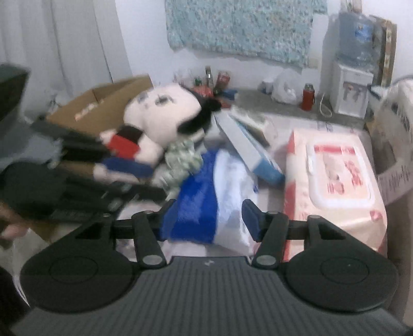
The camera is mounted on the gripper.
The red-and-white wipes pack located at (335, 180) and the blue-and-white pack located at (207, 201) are 0.153 meters apart.
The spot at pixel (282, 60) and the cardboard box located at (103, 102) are 1.517 meters apart.
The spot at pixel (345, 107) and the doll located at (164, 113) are 1.458 meters apart.
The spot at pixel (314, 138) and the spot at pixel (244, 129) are 0.106 meters apart.
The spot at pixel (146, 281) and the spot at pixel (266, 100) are 1.579 meters apart.
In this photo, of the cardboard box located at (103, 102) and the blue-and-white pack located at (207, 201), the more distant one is the cardboard box.
